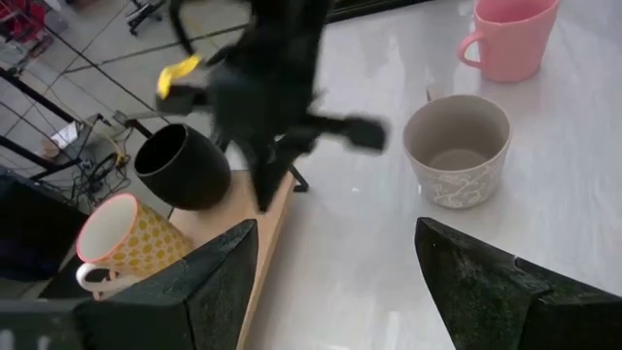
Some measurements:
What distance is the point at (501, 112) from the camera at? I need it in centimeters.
31.0 cm
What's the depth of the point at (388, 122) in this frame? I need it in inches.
18.9 in
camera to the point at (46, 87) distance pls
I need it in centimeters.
359.4 cm
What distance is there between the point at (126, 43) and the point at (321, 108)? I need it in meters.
4.136 m
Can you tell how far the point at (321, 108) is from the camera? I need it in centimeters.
55.9 cm
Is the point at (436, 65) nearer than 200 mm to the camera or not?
No
